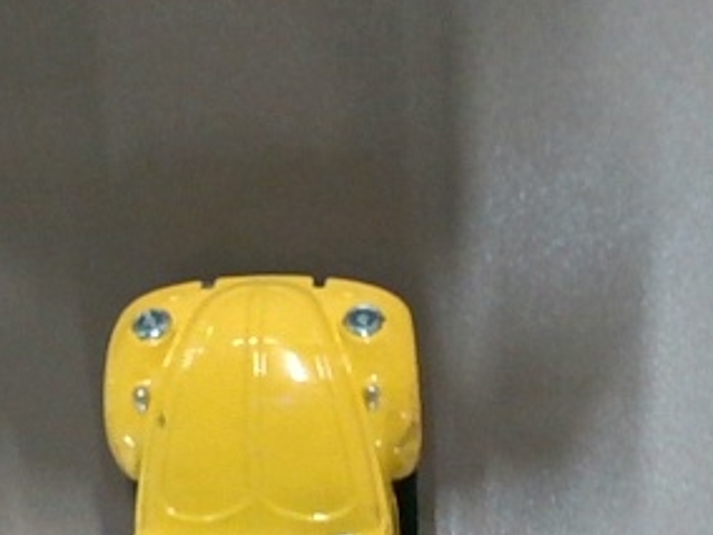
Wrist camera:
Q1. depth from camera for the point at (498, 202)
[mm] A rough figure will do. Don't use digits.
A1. One hundred forty-nine millimetres.

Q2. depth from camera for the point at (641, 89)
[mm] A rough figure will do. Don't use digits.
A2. One hundred forty-three millimetres.

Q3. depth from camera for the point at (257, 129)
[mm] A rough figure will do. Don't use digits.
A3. One hundred forty-seven millimetres.

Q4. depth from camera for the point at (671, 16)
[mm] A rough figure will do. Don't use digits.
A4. One hundred forty-one millimetres.

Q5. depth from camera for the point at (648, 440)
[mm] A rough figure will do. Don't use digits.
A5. One hundred fifty-six millimetres.

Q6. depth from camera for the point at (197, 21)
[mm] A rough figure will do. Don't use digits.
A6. One hundred forty-four millimetres.

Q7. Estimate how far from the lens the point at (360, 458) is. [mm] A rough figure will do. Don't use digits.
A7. One hundred twenty-six millimetres.

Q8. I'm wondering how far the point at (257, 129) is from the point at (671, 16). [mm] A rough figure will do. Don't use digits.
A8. Sixty-three millimetres.

